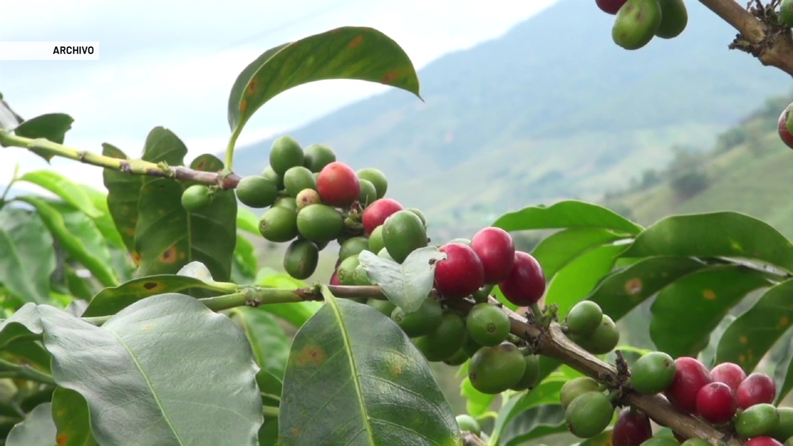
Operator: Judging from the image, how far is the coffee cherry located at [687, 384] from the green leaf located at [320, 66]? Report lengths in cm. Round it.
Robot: Roughly 16 cm.
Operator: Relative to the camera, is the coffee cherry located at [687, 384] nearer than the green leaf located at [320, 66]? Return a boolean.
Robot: True
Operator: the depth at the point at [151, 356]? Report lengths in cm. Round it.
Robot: It's about 29 cm away.
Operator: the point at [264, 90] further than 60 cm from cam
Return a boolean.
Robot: False
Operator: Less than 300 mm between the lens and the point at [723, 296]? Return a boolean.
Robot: False
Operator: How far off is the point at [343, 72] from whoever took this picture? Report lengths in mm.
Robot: Estimated at 413 mm.
